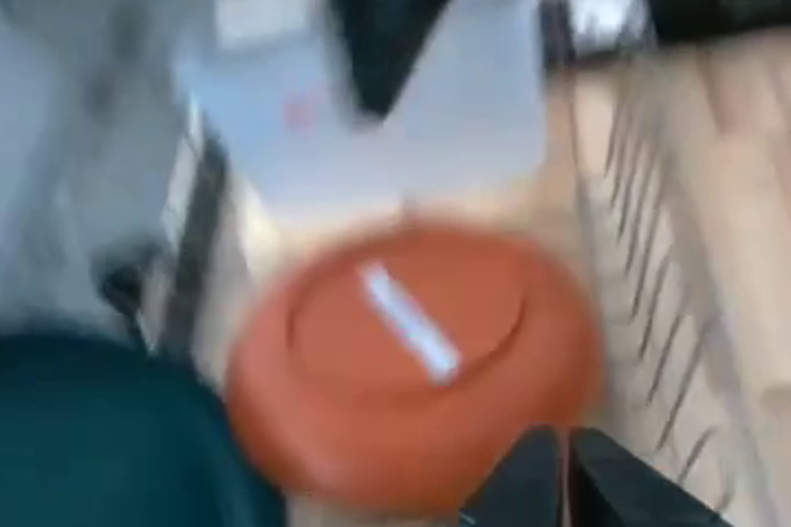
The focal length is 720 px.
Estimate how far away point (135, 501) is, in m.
0.33
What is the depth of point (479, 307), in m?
0.35
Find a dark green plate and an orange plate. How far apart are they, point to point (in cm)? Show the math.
Dark green plate: at (31, 486), depth ≈ 30.6 cm
Orange plate: at (377, 426), depth ≈ 31.4 cm
Gap across the image ≈ 15.1 cm
Depth gap = 31.4 − 30.6 = 0.8 cm
Distance = √(gap across the image² + depth gap²) = √(15.1² + 0.8²) = 15.1 cm
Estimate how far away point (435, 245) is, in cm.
39.2
